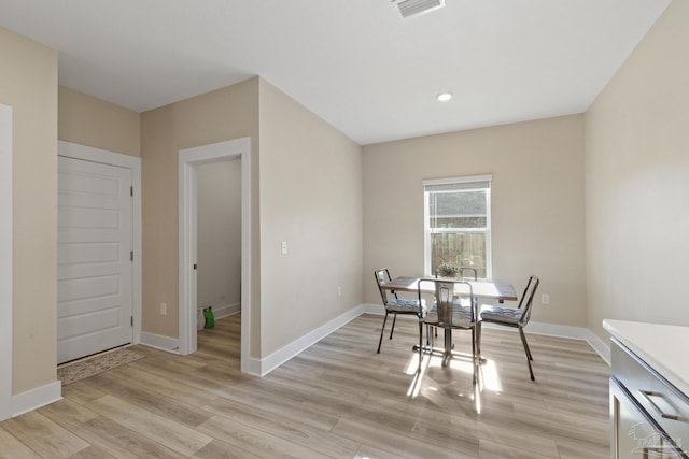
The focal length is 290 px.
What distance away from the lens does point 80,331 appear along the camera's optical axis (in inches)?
115

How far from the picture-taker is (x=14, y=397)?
2.02 m

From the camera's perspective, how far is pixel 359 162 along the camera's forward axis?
479cm

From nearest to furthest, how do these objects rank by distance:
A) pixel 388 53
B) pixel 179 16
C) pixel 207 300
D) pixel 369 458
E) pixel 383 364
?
pixel 369 458 → pixel 179 16 → pixel 388 53 → pixel 383 364 → pixel 207 300

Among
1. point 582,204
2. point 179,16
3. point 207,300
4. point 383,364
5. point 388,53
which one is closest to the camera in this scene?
point 179,16

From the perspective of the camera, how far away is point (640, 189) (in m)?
2.29

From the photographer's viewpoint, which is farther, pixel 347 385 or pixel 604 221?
pixel 604 221

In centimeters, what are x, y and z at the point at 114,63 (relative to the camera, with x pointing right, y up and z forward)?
(-195, 141, 248)

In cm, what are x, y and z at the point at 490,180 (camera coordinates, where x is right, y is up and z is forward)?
(197, 67, 395)

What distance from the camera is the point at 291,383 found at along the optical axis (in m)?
2.51

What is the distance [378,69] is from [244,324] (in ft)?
8.51

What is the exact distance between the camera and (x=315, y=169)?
141 inches

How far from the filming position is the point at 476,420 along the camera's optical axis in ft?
6.52

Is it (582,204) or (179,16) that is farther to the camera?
(582,204)

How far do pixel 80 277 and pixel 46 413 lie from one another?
1311 millimetres

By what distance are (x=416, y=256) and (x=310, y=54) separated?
3086 mm

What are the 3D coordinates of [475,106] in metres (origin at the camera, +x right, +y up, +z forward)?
(1.50, 1.40, 3.34)

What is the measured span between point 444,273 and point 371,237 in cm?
162

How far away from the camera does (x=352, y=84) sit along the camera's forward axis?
2850 mm

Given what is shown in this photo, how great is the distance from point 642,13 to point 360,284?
4.04m

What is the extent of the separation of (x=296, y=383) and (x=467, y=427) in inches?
53.5

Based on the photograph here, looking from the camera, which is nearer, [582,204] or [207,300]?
[582,204]

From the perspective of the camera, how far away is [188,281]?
10.1 ft
